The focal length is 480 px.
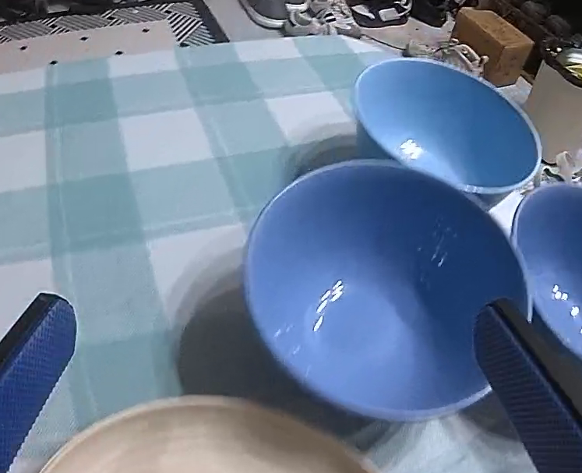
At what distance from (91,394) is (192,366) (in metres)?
0.08

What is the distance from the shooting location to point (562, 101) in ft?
4.45

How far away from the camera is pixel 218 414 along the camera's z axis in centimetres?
28.9

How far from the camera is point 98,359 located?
1.088ft

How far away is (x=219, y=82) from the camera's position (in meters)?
0.57

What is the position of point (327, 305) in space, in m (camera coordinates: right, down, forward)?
(0.029, 0.056, 0.382)

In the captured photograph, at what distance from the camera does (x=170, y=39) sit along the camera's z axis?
155.6 cm

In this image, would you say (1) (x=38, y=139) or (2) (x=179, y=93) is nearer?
(1) (x=38, y=139)

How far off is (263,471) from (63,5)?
1.93 m

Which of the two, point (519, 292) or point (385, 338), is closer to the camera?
point (519, 292)

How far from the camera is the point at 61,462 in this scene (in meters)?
0.24

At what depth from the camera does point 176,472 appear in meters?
0.28

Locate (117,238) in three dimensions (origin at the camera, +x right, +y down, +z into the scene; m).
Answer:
(-0.152, 0.005, 0.401)

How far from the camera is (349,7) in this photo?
6.183ft

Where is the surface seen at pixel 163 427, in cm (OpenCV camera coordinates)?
(-7.9, 12.4, 28.0)

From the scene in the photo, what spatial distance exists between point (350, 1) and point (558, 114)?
3.418ft

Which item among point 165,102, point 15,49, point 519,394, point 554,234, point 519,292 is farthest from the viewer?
point 15,49

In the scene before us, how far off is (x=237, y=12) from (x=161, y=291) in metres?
1.71

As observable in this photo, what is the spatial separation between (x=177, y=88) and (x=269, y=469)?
0.44m

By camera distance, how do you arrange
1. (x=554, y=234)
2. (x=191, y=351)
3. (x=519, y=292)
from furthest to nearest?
(x=554, y=234) → (x=191, y=351) → (x=519, y=292)

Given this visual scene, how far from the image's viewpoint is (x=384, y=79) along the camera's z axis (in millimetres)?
460

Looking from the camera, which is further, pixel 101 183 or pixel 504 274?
pixel 101 183

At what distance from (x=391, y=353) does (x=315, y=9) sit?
5.704 ft
